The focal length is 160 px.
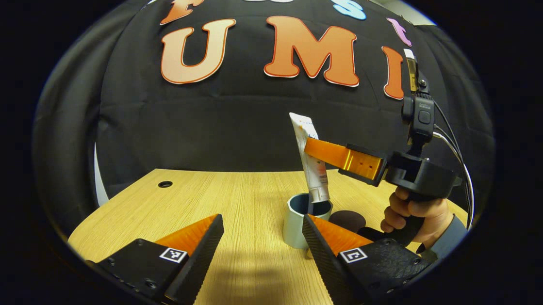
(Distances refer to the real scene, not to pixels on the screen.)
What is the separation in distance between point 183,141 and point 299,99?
0.483 metres

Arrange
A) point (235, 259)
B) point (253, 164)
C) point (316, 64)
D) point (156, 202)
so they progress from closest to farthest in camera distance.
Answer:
point (235, 259), point (156, 202), point (316, 64), point (253, 164)

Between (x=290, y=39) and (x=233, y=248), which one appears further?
(x=290, y=39)

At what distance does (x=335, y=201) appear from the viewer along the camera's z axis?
0.427m

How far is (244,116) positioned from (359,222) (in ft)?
1.707

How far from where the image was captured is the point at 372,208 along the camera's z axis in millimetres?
365

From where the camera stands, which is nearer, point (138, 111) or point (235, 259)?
point (235, 259)

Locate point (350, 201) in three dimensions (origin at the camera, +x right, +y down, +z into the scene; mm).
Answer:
(248, 173, 418)

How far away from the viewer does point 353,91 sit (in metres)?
0.527

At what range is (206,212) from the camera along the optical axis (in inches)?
13.96

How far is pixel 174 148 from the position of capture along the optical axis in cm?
55.1

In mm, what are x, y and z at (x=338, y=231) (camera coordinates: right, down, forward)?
(57, 74, 105)

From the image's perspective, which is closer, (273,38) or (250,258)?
(250,258)

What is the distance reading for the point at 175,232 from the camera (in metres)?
0.090

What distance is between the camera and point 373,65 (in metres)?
0.476

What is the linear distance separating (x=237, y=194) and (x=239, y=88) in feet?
1.334

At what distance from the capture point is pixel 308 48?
1.439 feet

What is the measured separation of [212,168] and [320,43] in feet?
2.356

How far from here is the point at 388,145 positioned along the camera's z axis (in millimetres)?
594

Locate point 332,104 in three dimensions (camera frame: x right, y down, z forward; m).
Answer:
(0.237, -0.211, 0.542)

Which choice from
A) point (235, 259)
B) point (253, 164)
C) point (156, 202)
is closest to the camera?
point (235, 259)

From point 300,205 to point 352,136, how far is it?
46.5cm

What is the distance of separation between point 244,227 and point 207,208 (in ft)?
0.421
